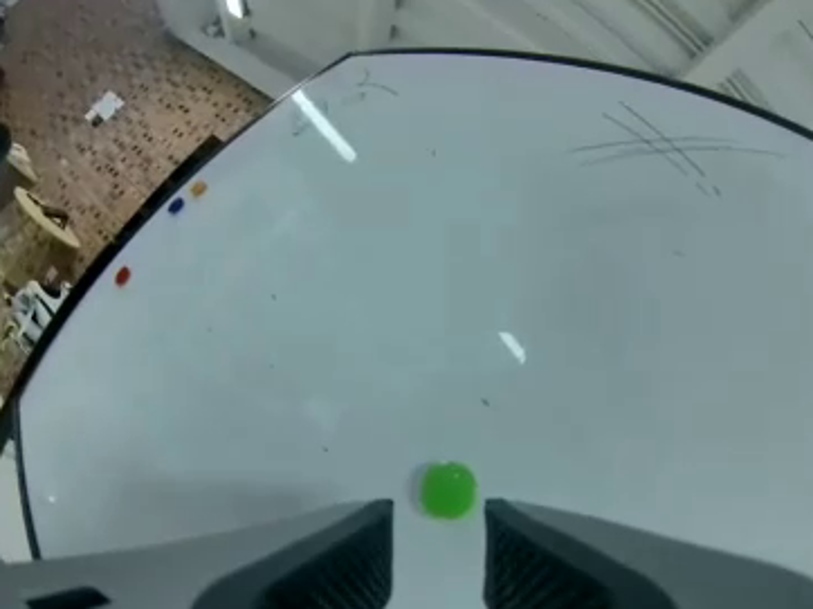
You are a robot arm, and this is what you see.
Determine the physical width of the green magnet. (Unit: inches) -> 1.2
